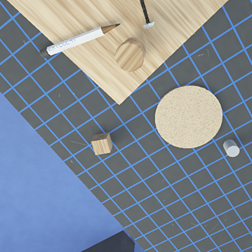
* **tool tip to the cap at (231, 148):** 30 cm
* **end effector approach distance the cube:** 25 cm
* **closer to fingertips, the bolt vs the cylinder:** The cylinder
* **gripper-frame up/down to the pencil:** Up: 4 cm
* **end effector approach distance the coaster at (188, 116):** 27 cm
* **the pencil left-right relation to gripper:** Left
* **sideways move to the cube:** Left: 6 cm
